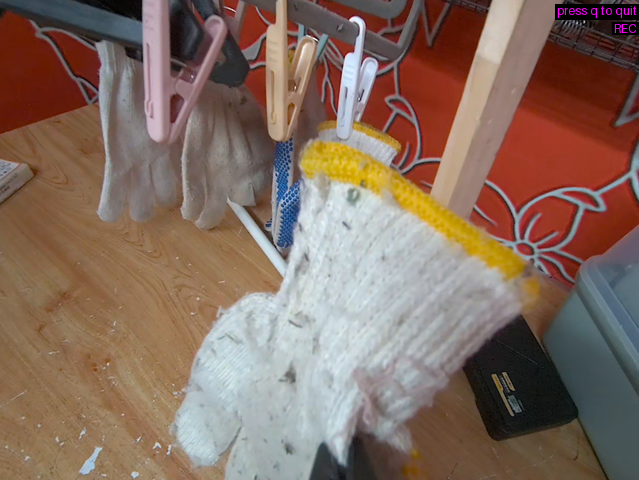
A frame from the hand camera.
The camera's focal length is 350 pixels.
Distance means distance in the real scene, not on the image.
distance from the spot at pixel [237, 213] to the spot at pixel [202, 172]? 0.101 m
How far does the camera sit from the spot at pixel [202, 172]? 0.377 m
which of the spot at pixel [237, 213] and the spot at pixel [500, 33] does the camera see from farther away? The spot at pixel [237, 213]
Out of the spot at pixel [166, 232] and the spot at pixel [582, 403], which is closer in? The spot at pixel [582, 403]
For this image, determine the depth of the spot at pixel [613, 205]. 0.402 m
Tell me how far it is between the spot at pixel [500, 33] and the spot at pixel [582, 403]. 0.351 m
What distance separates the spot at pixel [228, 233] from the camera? 0.470 m
